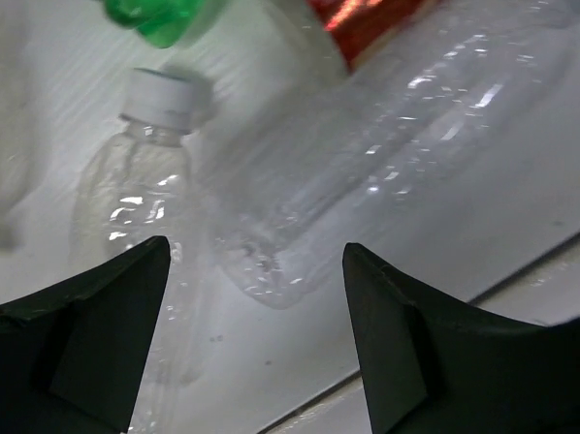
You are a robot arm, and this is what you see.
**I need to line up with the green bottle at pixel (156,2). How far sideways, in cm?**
left by 4.1 cm

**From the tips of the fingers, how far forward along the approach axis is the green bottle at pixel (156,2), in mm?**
80 mm

